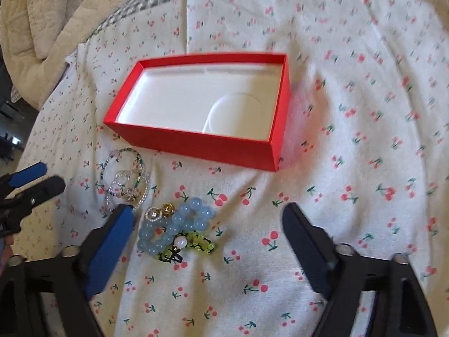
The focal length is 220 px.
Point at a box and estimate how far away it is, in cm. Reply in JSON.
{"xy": [217, 107], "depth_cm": 20.2}
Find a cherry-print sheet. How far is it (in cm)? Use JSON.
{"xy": [386, 161], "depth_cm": 14.7}
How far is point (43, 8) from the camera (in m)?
0.459
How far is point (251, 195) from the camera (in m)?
0.183
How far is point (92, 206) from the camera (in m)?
0.238
